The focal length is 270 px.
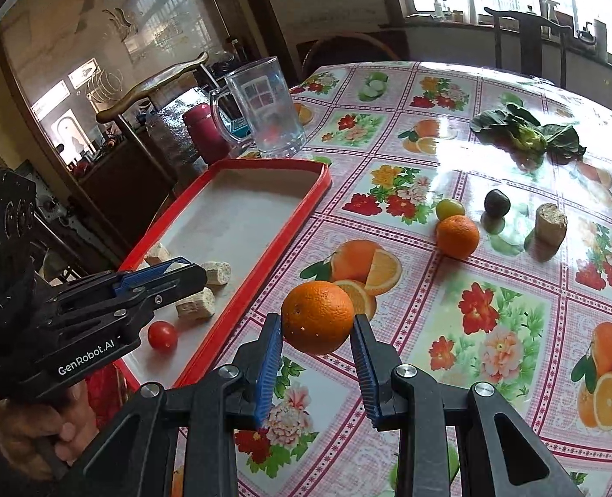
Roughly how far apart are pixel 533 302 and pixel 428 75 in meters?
0.416

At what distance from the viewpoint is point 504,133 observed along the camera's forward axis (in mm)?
262

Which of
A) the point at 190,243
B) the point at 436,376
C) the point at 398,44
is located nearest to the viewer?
the point at 436,376

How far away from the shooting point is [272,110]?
34.3 centimetres

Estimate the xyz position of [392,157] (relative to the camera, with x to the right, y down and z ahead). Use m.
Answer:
(0.108, -0.115, 0.312)

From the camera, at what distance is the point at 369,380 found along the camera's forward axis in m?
0.078

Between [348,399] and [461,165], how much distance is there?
0.901ft

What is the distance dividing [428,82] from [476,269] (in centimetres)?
36.2

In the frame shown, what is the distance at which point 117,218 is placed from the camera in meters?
1.017

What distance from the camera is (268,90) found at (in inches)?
12.57

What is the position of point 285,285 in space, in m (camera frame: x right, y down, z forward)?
(-0.018, 0.033, 0.236)

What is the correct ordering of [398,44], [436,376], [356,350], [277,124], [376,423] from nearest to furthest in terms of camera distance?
[376,423]
[356,350]
[436,376]
[277,124]
[398,44]

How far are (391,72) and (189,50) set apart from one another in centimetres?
157.8

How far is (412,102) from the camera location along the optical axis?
362 millimetres

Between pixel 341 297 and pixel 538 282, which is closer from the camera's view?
pixel 341 297

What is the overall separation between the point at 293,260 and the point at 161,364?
0.169 metres

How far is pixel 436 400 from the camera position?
6.1 cm

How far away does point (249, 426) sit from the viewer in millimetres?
65

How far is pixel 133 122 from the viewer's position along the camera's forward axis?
104.0 centimetres

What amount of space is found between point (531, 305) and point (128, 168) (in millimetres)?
1313

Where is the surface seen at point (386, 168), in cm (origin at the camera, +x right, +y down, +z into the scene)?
(9.7, -9.7, 30.2)

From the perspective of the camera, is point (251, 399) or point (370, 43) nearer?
point (251, 399)
